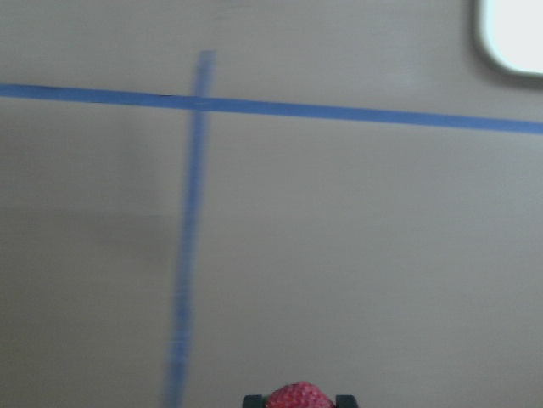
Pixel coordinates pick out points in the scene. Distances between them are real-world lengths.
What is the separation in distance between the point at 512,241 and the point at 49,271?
13.40 inches

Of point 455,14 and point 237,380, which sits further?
point 455,14

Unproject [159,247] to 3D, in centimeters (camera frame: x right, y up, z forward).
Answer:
(-7.8, -2.9, 27.4)

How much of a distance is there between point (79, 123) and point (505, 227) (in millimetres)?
326

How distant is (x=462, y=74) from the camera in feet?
1.021

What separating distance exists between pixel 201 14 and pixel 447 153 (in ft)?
0.699

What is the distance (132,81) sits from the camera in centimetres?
27.9

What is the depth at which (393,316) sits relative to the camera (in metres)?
0.293

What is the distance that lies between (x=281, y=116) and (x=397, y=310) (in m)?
0.168

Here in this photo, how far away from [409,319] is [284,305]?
0.312ft

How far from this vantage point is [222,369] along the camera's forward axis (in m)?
0.274

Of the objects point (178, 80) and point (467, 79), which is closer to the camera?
point (178, 80)

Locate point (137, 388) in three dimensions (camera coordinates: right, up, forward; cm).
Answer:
(-9.1, -12.3, 26.5)

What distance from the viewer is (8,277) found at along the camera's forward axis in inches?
10.25

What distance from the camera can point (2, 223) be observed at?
26.2 cm

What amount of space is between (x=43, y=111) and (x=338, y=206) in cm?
21.8

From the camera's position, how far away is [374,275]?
0.293 m

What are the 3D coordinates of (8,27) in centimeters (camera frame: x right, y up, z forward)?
(-18.3, 12.4, 27.1)

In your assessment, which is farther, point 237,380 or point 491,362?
point 491,362

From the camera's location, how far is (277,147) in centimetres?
28.9

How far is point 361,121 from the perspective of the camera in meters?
0.298
